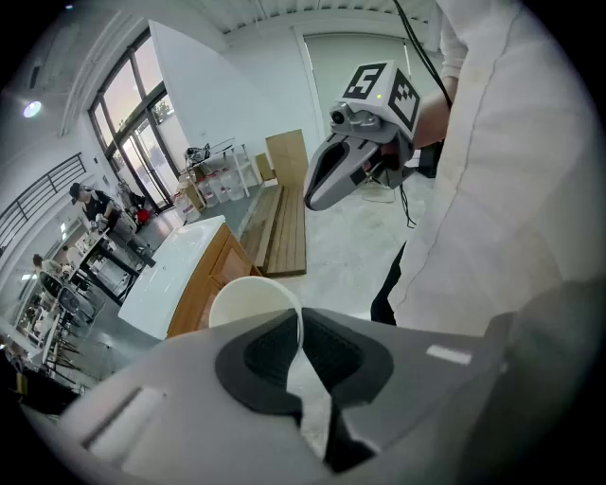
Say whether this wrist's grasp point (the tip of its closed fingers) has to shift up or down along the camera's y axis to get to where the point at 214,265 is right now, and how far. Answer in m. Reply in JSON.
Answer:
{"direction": "down", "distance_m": 0.061}

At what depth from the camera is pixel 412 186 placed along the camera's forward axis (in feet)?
6.392

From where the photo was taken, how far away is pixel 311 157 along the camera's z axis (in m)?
2.286

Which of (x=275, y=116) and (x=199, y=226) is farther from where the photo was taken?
(x=275, y=116)

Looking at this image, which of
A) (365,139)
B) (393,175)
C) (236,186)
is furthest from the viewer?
(236,186)

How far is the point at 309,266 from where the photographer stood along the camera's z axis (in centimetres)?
128.1

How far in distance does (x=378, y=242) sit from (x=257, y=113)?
2.571 meters

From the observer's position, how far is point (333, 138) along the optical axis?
17.8 cm

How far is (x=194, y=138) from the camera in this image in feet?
6.366

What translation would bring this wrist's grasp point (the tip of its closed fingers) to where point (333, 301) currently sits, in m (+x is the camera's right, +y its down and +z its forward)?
(0.236, 0.405, 0.894)

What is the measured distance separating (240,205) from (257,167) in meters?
0.888

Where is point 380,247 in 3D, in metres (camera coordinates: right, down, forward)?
(0.752, 0.069, 1.257)

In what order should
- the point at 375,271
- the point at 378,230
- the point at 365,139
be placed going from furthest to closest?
the point at 378,230 → the point at 375,271 → the point at 365,139

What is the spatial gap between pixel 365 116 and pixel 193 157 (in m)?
2.385

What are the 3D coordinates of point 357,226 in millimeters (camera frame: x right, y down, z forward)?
(626, -152, 1522)

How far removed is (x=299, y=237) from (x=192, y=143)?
2.761 m

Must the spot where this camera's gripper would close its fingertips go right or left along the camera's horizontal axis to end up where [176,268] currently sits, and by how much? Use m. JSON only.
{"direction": "left", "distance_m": 0.528}

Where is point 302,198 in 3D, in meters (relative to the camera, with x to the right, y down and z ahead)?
(0.021, -0.625, 2.068)

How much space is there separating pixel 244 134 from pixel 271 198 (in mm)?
1267

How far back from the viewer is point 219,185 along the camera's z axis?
6.616 feet

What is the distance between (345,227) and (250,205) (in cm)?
128.7

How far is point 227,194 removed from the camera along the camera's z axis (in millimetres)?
2128

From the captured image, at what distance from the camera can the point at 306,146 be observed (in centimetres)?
215.7

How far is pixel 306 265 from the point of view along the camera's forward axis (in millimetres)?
1253

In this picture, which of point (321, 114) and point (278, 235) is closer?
point (278, 235)

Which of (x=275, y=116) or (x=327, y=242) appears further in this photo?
(x=275, y=116)

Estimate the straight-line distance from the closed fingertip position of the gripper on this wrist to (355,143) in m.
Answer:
0.182
